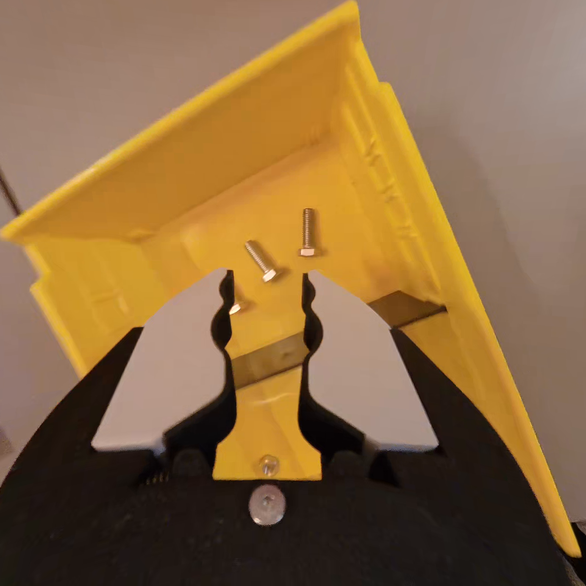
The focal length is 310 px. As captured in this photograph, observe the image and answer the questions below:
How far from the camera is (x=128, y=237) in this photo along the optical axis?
23.9cm

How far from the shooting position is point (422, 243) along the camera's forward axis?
0.537ft

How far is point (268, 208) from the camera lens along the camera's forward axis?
0.242m

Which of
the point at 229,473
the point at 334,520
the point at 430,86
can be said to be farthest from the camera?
the point at 229,473

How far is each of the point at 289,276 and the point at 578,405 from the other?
244 millimetres

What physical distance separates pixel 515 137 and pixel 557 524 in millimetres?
232

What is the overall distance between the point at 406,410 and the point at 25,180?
0.362 m

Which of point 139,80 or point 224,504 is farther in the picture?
point 139,80

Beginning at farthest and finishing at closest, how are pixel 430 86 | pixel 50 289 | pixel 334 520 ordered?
pixel 430 86 → pixel 50 289 → pixel 334 520

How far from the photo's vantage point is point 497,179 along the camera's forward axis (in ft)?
0.751

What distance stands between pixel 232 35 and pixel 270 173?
0.343 feet

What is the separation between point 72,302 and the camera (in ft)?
0.594

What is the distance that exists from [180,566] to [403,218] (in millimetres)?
167

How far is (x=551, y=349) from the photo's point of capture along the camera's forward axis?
0.805 feet

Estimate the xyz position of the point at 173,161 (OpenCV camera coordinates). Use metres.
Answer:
(-0.070, -0.077, 0.173)

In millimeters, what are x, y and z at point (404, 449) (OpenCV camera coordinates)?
(22, 32, 63)

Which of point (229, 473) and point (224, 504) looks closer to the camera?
point (224, 504)

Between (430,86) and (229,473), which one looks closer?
(430,86)

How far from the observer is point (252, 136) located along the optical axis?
0.186 m

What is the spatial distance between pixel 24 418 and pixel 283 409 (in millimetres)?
298

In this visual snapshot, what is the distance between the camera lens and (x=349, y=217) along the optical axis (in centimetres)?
23.8

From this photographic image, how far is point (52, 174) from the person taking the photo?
26.3 cm

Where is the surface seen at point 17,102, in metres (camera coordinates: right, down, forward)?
(-0.244, -0.169, 0.255)
